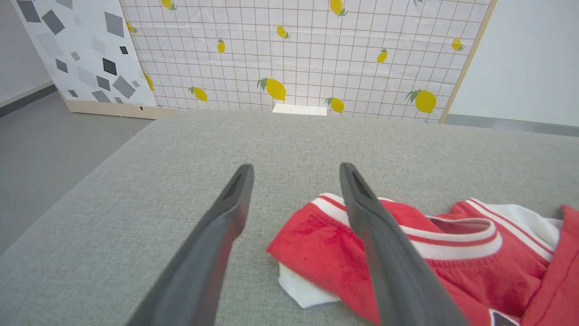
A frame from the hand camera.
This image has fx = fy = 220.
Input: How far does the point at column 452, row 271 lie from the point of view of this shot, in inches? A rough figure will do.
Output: 6
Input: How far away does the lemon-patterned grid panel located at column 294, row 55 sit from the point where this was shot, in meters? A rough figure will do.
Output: 0.81
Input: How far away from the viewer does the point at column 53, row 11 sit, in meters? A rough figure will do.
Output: 0.81
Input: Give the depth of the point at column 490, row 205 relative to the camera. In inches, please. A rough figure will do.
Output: 9
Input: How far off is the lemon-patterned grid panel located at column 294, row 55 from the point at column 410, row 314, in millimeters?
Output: 858
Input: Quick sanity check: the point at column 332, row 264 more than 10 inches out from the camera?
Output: No.
